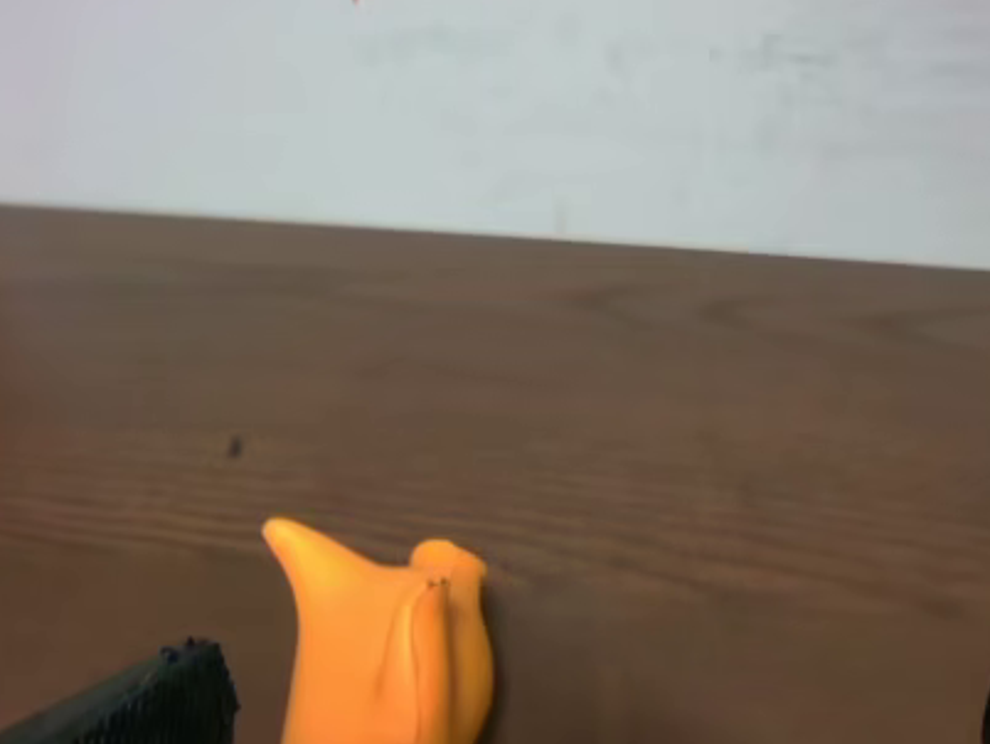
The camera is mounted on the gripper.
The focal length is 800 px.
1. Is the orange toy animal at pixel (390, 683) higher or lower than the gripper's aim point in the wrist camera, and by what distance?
down by 3.4 in
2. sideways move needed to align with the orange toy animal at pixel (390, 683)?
left by 2.1 in
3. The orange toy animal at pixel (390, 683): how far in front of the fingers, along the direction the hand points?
3.3 in
